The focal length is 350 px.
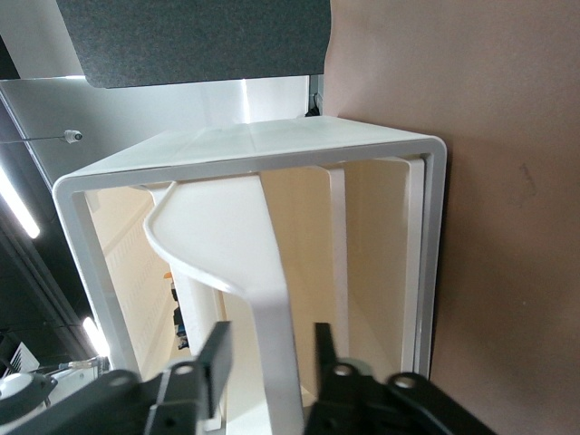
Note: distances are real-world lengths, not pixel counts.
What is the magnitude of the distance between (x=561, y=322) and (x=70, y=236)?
0.318m

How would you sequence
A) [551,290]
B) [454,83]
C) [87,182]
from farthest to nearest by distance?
1. [454,83]
2. [87,182]
3. [551,290]

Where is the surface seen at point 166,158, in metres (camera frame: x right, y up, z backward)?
(-0.099, 0.049, -0.273)

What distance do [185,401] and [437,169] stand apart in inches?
9.72

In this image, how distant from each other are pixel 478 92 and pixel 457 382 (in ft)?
0.784

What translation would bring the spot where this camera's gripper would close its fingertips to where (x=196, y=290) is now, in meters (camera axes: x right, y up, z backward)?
(-0.069, 0.005, -0.124)

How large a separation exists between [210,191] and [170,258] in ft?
0.308

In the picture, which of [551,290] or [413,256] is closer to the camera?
[551,290]

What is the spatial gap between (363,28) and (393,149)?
26.0 cm

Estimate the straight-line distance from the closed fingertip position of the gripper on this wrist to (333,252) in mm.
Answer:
146

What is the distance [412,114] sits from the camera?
336 millimetres

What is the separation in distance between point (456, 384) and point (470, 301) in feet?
0.290

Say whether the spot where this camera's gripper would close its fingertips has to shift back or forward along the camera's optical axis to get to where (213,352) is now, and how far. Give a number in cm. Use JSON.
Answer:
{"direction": "back", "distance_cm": 3.0}

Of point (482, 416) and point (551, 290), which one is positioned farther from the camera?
point (482, 416)

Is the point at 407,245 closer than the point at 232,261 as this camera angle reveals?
No

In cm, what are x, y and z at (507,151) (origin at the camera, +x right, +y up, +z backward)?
(13.4, 4.3, -21.7)

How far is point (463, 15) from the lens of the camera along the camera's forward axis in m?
0.246

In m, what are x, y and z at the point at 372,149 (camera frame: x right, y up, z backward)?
(0.059, 0.053, -0.261)

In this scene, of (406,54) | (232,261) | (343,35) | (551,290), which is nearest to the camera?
(232,261)

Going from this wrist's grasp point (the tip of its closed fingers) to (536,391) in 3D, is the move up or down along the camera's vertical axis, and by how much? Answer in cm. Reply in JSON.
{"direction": "down", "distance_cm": 4.1}

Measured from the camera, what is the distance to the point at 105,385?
107 mm

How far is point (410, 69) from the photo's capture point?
1.087 feet

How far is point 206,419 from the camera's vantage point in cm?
12.4

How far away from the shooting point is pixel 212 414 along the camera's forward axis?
0.131 m

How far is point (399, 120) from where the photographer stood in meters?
0.367

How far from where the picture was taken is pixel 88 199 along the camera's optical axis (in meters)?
0.265

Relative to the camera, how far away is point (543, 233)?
196mm
